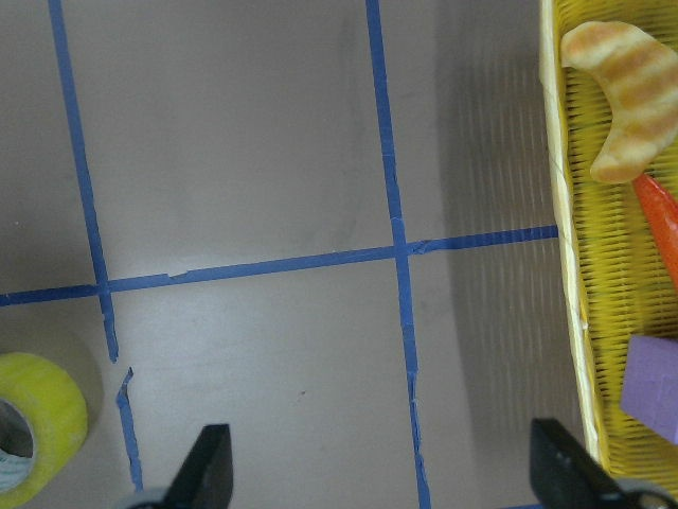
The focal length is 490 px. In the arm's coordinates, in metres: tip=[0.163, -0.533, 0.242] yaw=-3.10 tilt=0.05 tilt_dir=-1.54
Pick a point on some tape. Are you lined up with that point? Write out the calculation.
Tape: pixel (37, 423)
Spot straight below the gripper: (358, 311)
Error right in the image ≈ -0.239 m
Error up in the image ≈ -0.071 m
Image right, in the arm's axes = (cos(yaw), sin(yaw)) = (cos(-3.10), sin(-3.10)) = (-0.999, -0.042)
Image up, in the arm's axes = (-sin(yaw), cos(yaw)) = (0.042, -0.999)
Move = error right × image right + error up × image up = -0.239 × (-0.999, -0.042) + (-0.071) × (0.042, -0.999) = (0.236, 0.081) m
Target = tip + move = (0.163, -0.533) + (0.236, 0.081) = (0.399, -0.452) m
Length of the move = √(0.236² + 0.081²) = 0.250 m
Lined up (within 0.02 m)? 0.250 ≥ 0.02, so no
